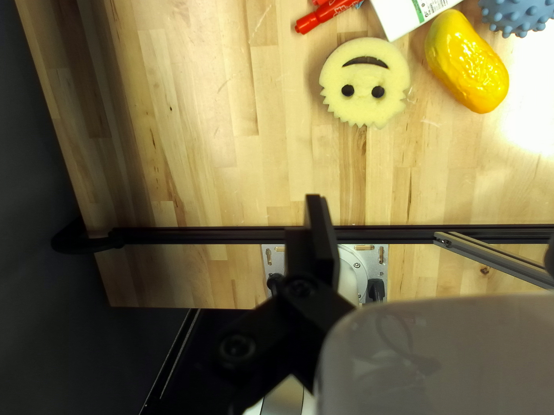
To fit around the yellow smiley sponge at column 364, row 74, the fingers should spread 9.6 centimetres.
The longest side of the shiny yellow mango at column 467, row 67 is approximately 11.4 centimetres.
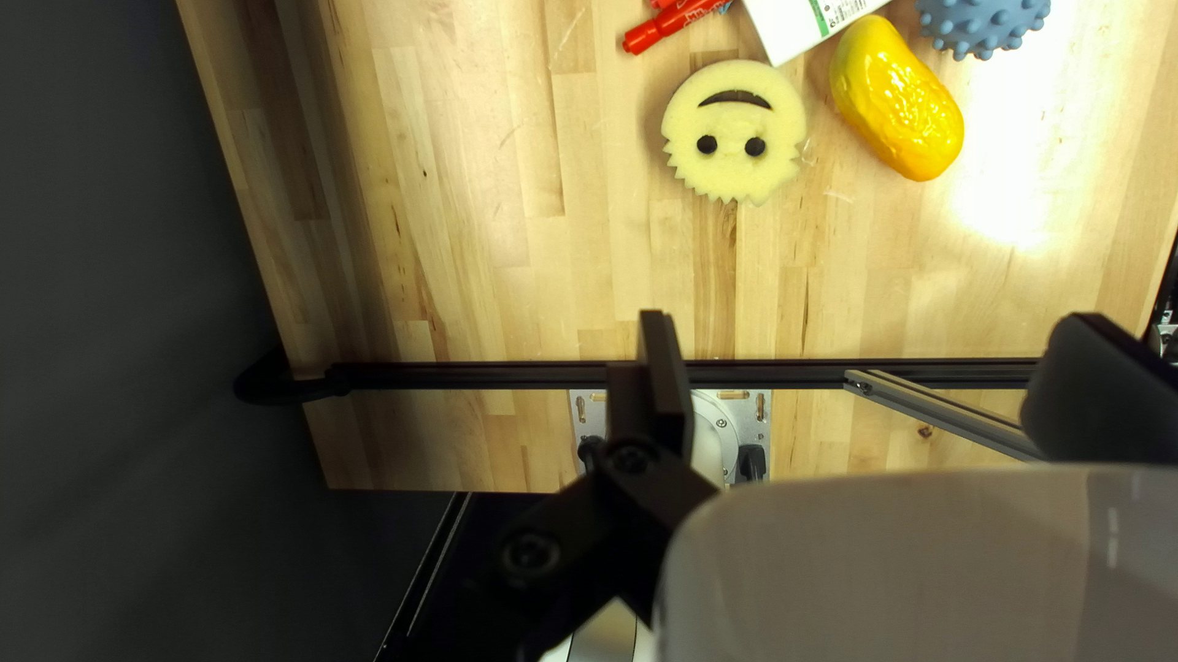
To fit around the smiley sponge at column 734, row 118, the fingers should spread 9.6 centimetres.
